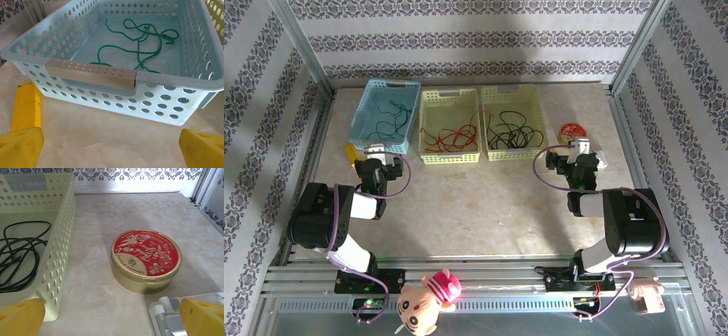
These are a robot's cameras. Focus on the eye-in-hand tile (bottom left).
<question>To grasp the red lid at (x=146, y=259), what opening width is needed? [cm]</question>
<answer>About 9.2 cm across.</answer>
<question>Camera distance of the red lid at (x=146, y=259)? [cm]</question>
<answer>About 18.3 cm.</answer>
